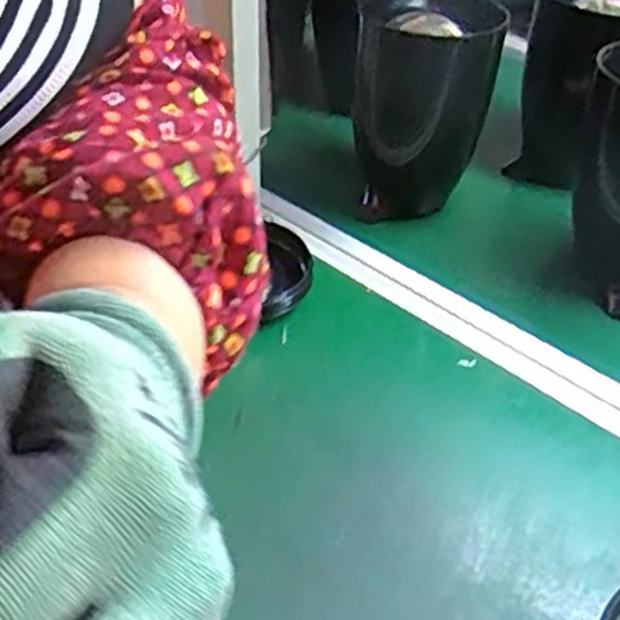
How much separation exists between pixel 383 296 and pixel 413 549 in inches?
9.43

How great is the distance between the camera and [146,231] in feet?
0.812

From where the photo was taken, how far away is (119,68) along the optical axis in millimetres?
311

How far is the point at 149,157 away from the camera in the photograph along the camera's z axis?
0.805ft

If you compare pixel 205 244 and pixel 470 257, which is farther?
pixel 470 257

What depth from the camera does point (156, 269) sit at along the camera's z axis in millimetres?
249

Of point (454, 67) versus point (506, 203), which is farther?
point (506, 203)

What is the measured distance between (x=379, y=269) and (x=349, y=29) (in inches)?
12.66

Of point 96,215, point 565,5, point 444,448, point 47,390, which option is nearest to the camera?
point 47,390

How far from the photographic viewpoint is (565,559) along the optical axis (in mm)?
482

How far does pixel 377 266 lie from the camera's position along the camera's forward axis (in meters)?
0.694

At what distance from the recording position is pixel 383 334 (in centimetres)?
64.5

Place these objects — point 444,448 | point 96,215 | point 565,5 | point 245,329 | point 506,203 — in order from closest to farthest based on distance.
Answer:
point 96,215, point 245,329, point 444,448, point 565,5, point 506,203

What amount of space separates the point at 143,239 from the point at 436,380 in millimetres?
393

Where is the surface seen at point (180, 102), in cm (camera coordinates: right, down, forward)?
(-5.1, -8.2, 31.4)

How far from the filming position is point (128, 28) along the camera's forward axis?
1.060 feet

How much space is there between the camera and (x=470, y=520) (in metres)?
0.505

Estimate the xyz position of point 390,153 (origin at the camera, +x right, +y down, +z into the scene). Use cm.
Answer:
(7.4, -14.2, 72.5)

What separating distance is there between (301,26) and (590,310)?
46.9 centimetres

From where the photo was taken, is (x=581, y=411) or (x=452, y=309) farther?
(x=452, y=309)

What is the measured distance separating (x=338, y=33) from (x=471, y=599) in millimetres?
629

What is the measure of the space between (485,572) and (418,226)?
1.248 ft

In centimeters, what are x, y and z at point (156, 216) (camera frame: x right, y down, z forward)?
(-4.7, -2.9, 24.7)
